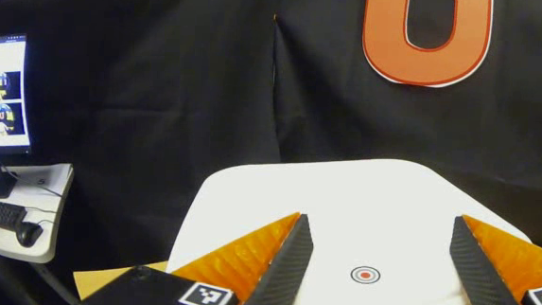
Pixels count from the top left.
How far do you reckon the spot at x=279, y=37 is from the spot at x=493, y=295? Use cm. -> Approx. 76.8cm
From the camera's viewpoint, is the spot at x=279, y=37 closer in than the spot at x=391, y=11? -> Nope
Which is closest to the camera between the spot at x=234, y=4 and the spot at x=395, y=72? -> The spot at x=395, y=72
Which lies at a shorter distance from the camera: the spot at x=414, y=114 or the spot at x=493, y=295? -> The spot at x=493, y=295
Give the depth of the spot at x=244, y=50 relative to the camera. Use cm. -> Approx. 74.6cm
